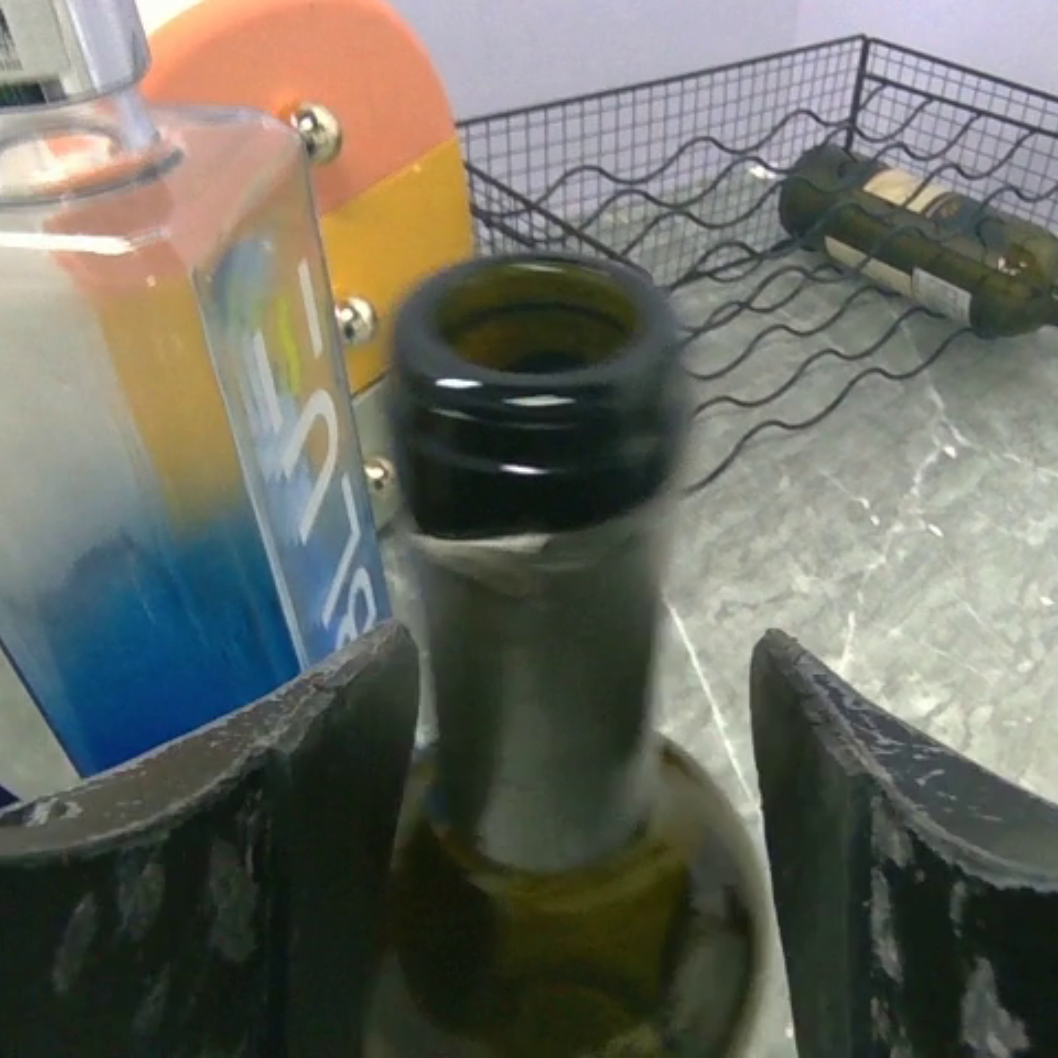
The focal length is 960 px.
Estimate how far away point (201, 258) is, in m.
0.132
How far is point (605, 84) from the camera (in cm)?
73.8
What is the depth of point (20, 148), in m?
0.126
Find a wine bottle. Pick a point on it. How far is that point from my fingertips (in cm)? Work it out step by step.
Where the fingertips would meet: at (582, 646), depth ~ 14.9 cm
Wine bottle: at (931, 243), depth ~ 62.5 cm
Ahead = object depth - fingertip depth = 62.5 - 14.9 = 47.6 cm
Right of the fingertips ~ 21.0 cm
Down from the fingertips ~ -20.9 cm
Straight-line distance = sqrt(ahead**2 + right**2 + down**2) = sqrt(47.6**2 + 21.0**2 + (-20.9)**2) = 56.1 cm
